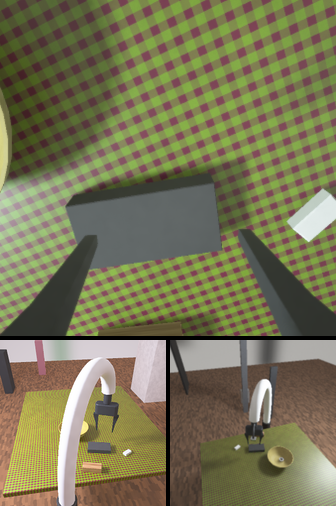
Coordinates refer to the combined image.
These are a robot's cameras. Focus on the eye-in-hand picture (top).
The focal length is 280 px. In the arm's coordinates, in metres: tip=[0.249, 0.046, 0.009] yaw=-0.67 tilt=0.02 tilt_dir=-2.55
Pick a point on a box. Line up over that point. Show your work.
Box: at (149, 220)
Going straight down, the gripper lands at: (165, 175)
Error right in the picture ≈ -0.016 m
Error up in the picture ≈ -0.033 m
Picture right, in the arm's axes = (cos(yaw), sin(yaw)) = (cos(-0.67), sin(-0.67)) = (0.784, -0.621)
Picture up, in the arm's axes = (-sin(yaw), cos(yaw)) = (0.621, 0.784)
Move = error right × picture right + error up × picture up = -0.016 × (0.784, -0.621) + (-0.033) × (0.621, 0.784) = (-0.033, -0.016) m
New position = tip + move = (0.249, 0.046) + (-0.033, -0.016) = (0.216, 0.030) m
Distance to move = √((-0.033)² + (-0.016)²) = 0.037 m
Already lined up (within 0.02 m)? 0.037 ≥ 0.02, so no
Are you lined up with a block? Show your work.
Block: at (316, 215)
Going straight down, the gripper lands at: (165, 175)
Error right in the picture ≈ 0.139 m
Error up in the picture ≈ -0.040 m
Picture right, in the arm's axes = (cos(yaw), sin(yaw)) = (cos(-0.67), sin(-0.67)) = (0.784, -0.621)
Picture up, in the arm's axes = (-sin(yaw), cos(yaw)) = (0.621, 0.784)
Move = error right × picture right + error up × picture up = 0.139 × (0.784, -0.621) + (-0.040) × (0.621, 0.784) = (0.084, -0.118) m
New position = tip + move = (0.249, 0.046) + (0.084, -0.118) = (0.333, -0.072) m
Distance to move = √(0.084² + (-0.118)²) = 0.145 m
Lined up (within 0.02 m)? 0.145 ≥ 0.02, so no
